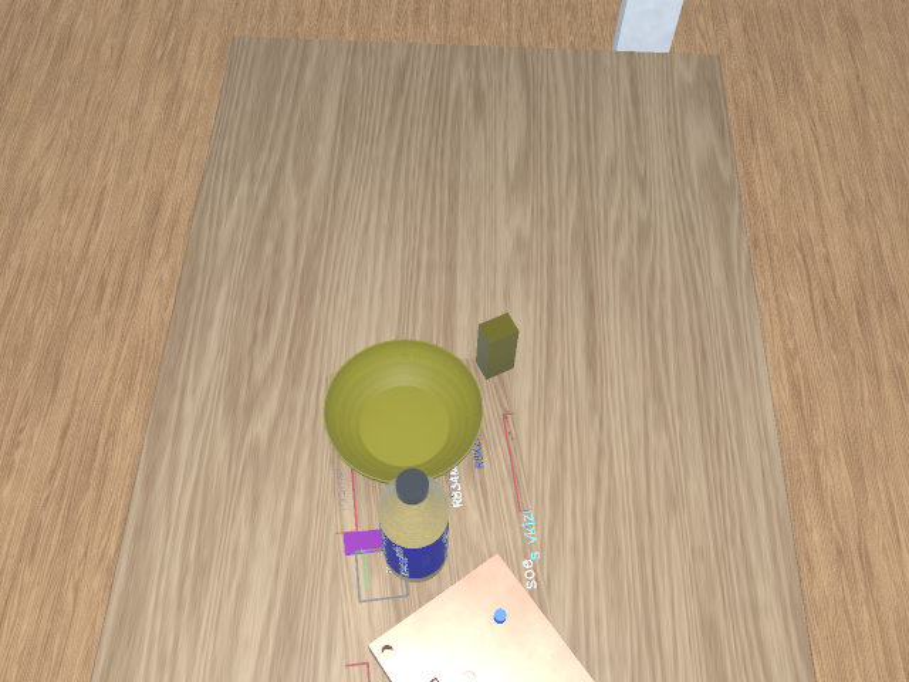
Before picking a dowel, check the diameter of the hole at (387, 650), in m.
About 0.012 meters.
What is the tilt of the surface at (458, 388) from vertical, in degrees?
About 46°.
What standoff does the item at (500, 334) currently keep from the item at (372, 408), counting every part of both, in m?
About 0.024 meters.
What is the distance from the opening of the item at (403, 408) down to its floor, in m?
About 0.043 meters.
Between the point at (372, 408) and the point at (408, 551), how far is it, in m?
About 0.228 meters.
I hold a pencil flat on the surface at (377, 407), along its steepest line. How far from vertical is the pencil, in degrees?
About 89°.
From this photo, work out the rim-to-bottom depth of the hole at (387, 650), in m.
About 0.019 meters.
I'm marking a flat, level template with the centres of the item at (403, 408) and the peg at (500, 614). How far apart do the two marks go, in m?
About 0.244 meters.
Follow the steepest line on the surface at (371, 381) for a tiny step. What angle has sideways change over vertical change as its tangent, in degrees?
About 53°.
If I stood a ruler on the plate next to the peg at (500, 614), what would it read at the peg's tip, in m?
About 0.012 meters.
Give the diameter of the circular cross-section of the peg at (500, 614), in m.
About 0.012 meters.
